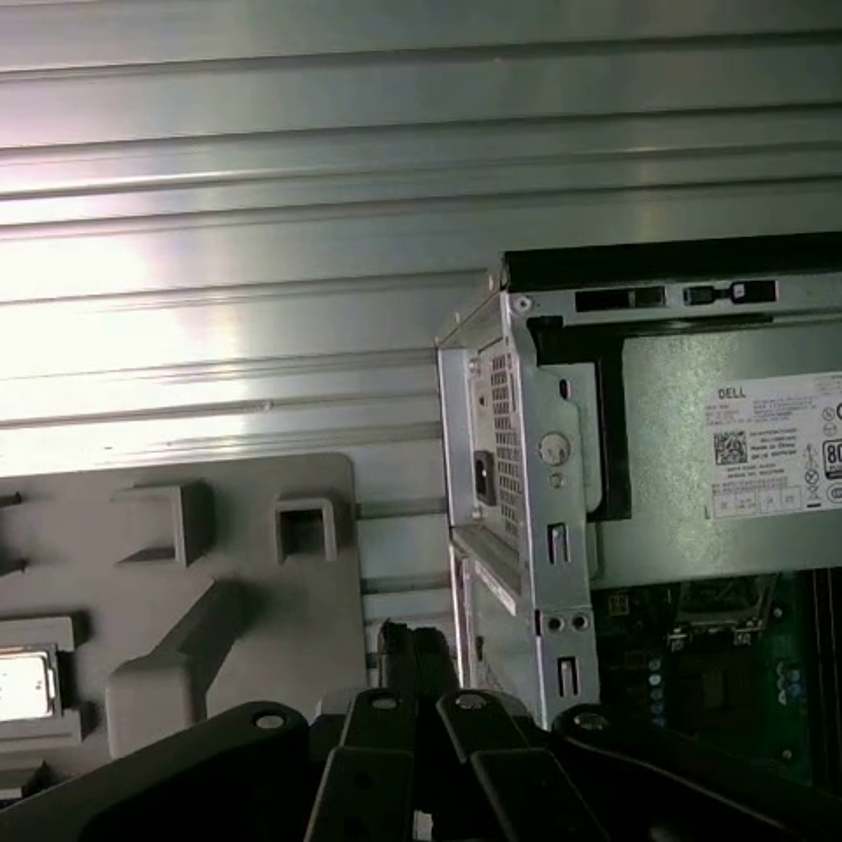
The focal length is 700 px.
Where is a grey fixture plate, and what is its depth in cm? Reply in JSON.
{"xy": [265, 581], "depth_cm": 36.0}
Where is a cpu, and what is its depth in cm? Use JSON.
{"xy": [20, 686], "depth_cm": 34.2}
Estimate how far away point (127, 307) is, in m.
0.362
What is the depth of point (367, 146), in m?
0.364
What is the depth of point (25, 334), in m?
0.361
